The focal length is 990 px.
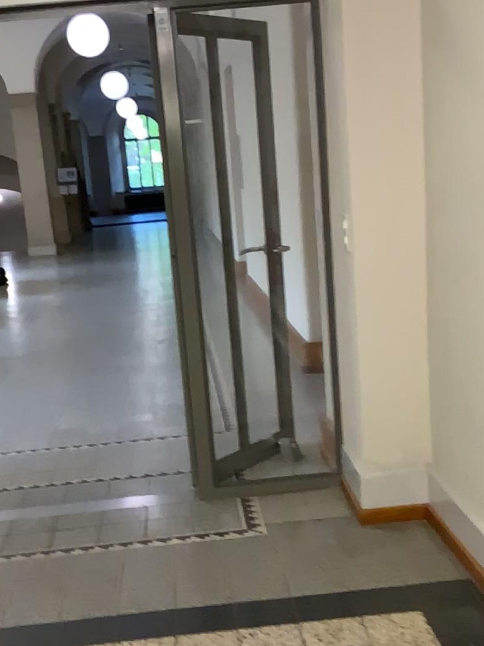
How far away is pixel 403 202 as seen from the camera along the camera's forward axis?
3.84 metres

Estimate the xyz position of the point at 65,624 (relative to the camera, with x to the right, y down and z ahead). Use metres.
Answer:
(-0.59, 1.01, 3.24)

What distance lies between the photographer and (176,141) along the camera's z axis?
13.8 ft

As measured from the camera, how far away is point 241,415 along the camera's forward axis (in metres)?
4.82

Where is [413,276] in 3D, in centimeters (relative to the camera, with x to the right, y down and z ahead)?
(67, -18, 390)

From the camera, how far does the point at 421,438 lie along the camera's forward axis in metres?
3.99

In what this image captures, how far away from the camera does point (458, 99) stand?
10.8 feet

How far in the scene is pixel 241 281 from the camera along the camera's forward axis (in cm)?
438

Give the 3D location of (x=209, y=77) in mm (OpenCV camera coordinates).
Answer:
(-138, -1018, 4175)

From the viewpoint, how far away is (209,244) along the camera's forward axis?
4.33 metres

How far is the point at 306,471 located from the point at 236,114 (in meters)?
1.64

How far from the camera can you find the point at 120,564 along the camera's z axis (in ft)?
12.3

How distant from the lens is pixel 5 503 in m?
4.50
